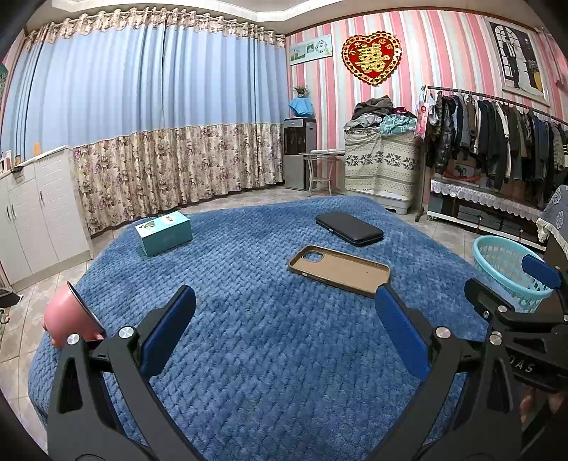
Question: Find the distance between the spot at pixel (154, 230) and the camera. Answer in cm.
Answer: About 37.6 centimetres.

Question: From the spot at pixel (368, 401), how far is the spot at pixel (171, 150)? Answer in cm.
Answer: About 261.2 centimetres.

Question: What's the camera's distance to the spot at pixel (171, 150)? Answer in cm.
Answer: About 213.6 centimetres.

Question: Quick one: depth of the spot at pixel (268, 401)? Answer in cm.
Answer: About 14.2 centimetres.

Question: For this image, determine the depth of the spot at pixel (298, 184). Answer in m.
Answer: About 3.133 metres.

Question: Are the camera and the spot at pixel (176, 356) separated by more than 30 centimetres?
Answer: Nope.

